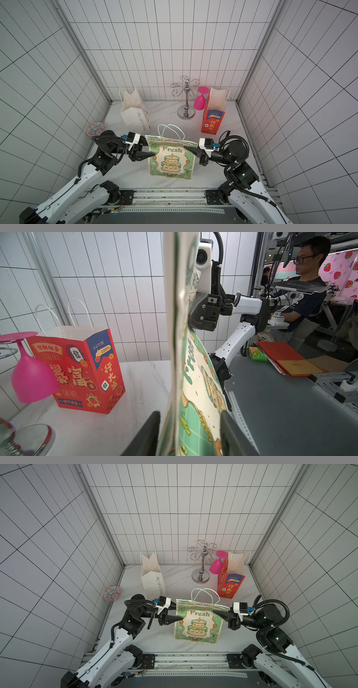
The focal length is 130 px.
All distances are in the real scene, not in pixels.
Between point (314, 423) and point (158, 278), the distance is 0.801 m.
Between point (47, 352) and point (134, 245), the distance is 0.504 m.
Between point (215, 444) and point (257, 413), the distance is 0.454 m.
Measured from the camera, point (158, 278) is 0.613 m away.
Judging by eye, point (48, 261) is 0.567 m from the camera.
